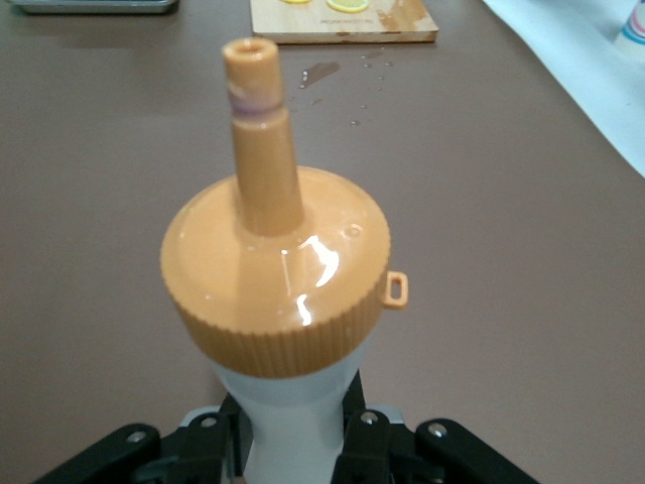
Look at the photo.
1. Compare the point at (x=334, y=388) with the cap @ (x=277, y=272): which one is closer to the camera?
The cap @ (x=277, y=272).
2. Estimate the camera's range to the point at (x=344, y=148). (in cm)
Approx. 38.3 centimetres.
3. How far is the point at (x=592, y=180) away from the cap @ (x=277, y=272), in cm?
Approx. 41.1 centimetres.
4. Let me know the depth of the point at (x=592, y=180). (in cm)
Approx. 38.0 centimetres.
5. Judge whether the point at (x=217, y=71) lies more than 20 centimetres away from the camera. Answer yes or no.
Yes.
